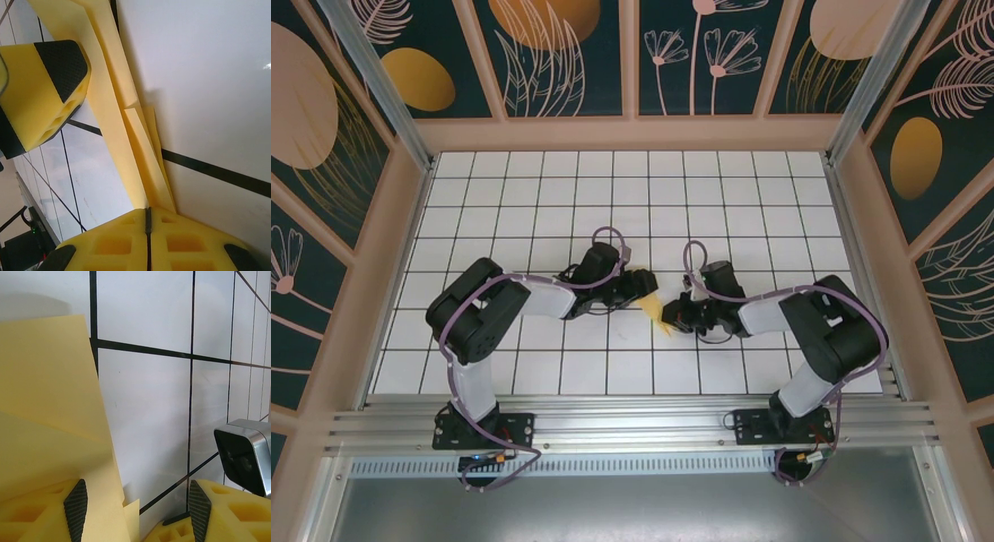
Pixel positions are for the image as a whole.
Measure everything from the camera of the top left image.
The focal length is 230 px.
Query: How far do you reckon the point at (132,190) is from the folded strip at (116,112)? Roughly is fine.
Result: Approx. 4 cm.
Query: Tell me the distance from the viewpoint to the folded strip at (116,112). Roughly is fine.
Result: Approx. 9 cm.
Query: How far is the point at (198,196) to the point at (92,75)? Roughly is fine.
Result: Approx. 7 cm.
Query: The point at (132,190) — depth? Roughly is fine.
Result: Approx. 10 cm.
